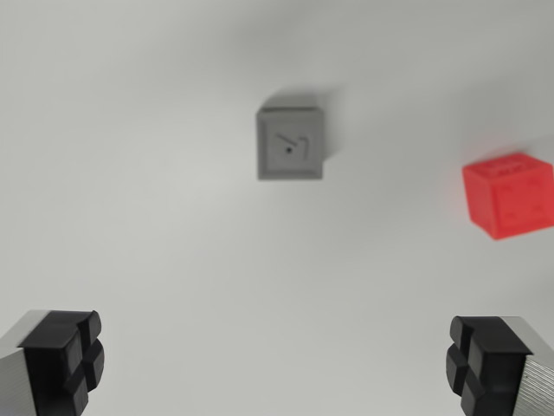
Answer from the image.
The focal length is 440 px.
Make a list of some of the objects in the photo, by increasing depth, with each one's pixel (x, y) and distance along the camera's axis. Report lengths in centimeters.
- gray cube: [290, 141]; 35.5 cm
- red cube: [513, 194]; 36.7 cm

